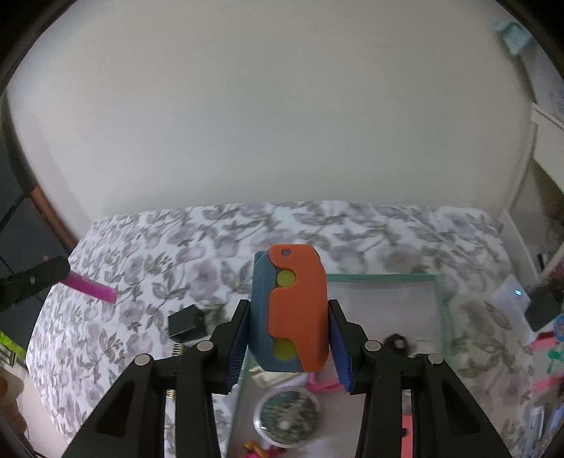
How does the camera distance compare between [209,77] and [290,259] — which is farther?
[209,77]

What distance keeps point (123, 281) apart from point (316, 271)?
1.503ft

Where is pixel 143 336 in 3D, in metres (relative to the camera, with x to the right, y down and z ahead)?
(-0.234, 0.147, 0.281)

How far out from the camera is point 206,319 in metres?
0.290

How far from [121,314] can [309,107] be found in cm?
50.7

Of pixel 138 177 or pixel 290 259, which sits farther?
pixel 138 177

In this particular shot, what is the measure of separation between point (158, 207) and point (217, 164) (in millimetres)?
260

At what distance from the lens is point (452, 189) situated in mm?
330

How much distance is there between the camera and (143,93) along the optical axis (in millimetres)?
312

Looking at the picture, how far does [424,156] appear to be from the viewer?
1.010ft

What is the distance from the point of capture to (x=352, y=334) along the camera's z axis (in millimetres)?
85

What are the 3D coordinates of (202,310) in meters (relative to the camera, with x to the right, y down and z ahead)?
(-0.126, 0.094, 0.300)

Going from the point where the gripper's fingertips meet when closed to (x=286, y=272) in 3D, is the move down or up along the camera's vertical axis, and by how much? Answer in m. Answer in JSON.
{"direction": "up", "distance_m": 0.024}

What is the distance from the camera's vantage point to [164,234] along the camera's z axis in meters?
0.447

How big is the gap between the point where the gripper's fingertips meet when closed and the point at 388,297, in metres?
0.189

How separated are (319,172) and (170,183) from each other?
1.205 feet

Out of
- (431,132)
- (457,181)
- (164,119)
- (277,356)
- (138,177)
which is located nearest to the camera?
(277,356)

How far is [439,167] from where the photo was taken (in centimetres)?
31.1

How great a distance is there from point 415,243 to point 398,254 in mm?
43

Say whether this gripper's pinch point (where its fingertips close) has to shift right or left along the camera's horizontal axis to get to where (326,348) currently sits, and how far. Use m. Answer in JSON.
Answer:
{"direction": "right", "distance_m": 0.019}

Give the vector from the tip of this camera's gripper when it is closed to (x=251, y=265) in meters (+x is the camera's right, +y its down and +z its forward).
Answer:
(-0.054, -0.010, 0.203)

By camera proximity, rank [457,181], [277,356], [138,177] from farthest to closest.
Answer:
[138,177]
[457,181]
[277,356]

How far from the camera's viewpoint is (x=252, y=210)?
43.2 centimetres

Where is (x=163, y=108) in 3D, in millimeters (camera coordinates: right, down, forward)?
(-262, -299, 339)

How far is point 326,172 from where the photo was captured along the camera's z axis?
383 mm

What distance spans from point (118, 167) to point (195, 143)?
0.315m
